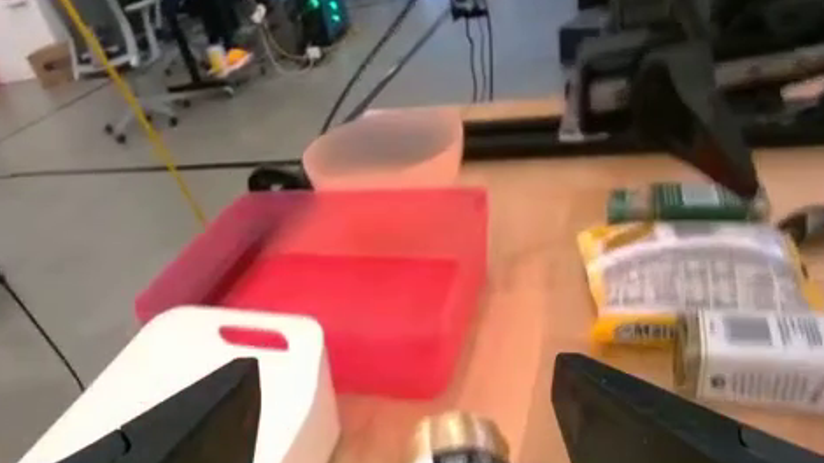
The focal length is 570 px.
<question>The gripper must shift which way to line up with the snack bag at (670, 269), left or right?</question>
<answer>right</answer>
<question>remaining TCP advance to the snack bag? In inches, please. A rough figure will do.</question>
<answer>approx. 10 in</answer>
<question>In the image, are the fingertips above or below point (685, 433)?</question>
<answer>above</answer>
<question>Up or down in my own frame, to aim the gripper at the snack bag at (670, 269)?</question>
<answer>down</answer>
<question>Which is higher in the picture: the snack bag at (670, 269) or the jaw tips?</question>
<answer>the snack bag at (670, 269)</answer>
